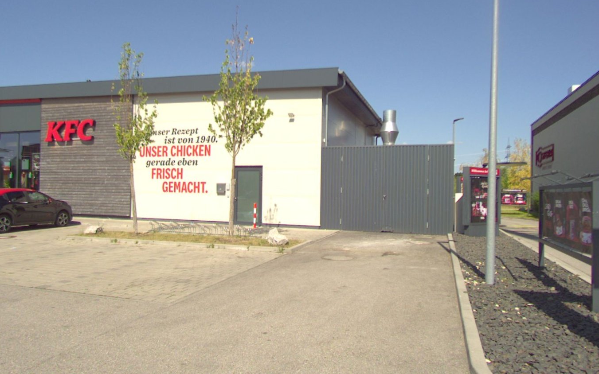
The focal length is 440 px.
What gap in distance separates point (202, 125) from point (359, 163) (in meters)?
6.64

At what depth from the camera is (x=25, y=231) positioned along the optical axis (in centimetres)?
1486

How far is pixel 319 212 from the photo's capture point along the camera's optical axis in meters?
16.5

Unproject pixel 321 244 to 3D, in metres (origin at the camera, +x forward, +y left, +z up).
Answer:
(12.12, -0.59, -1.53)

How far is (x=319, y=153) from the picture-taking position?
16.5 metres

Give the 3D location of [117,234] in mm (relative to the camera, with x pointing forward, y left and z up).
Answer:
(13706, 5798, -1461)

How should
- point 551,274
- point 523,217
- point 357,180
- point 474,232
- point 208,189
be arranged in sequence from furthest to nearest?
point 523,217 → point 208,189 → point 357,180 → point 474,232 → point 551,274

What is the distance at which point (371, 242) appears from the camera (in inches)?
506

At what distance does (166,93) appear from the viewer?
18.6 m

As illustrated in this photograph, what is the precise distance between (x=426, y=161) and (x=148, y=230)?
389 inches

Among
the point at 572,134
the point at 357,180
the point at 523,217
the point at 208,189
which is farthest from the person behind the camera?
the point at 523,217

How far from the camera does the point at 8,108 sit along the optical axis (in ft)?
69.7

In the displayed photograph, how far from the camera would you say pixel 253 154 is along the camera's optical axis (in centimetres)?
1730

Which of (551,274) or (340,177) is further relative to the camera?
(340,177)

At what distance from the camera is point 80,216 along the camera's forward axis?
19956 mm

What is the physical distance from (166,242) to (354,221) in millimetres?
7191

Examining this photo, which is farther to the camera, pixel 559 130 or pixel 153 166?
pixel 559 130

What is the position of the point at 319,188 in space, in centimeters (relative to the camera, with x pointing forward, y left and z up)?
(1650, -71, -6)

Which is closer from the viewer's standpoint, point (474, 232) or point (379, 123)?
point (474, 232)

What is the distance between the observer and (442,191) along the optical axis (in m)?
15.3

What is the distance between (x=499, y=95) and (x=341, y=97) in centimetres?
1159

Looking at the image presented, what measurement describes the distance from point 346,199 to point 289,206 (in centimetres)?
215

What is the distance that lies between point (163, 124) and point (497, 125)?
47.6ft
